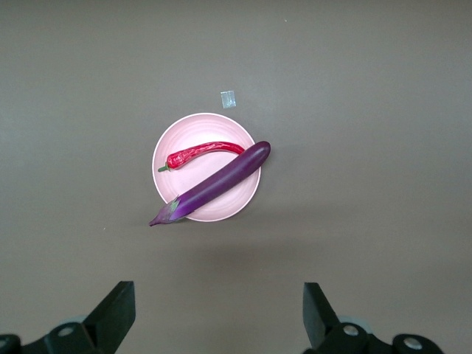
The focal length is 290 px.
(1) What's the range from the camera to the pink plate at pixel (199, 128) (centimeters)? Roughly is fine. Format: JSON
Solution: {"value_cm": 53}
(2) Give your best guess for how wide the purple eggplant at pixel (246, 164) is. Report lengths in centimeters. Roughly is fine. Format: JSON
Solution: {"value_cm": 4}
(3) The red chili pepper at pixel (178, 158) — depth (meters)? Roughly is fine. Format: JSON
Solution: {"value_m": 0.52}
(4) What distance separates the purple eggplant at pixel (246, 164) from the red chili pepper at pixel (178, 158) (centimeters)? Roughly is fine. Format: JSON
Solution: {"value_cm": 13}
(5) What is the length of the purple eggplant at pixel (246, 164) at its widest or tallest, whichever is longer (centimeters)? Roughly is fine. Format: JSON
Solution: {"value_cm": 24}
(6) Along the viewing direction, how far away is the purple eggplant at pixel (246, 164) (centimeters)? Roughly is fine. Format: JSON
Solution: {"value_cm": 49}
